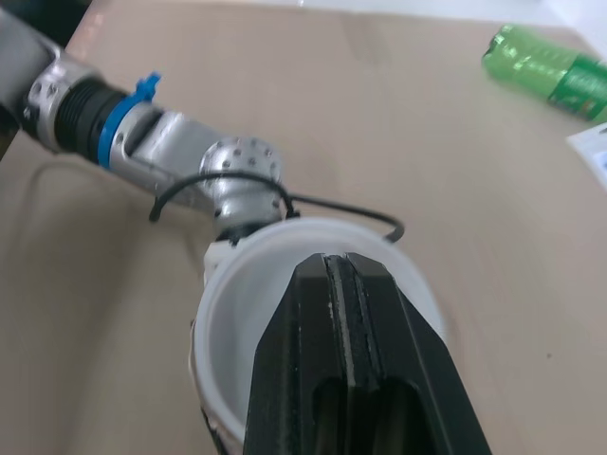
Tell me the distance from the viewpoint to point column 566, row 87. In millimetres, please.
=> Roughly 432 mm.
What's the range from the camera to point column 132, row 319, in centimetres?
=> Its depth is about 24.5 cm.
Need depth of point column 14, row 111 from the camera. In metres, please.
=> The camera is 0.245 m from point column 14, row 111.
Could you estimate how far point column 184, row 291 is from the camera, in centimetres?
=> Around 26.2 cm.
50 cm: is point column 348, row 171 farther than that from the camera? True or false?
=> False.
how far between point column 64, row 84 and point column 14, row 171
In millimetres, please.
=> Around 122 mm.
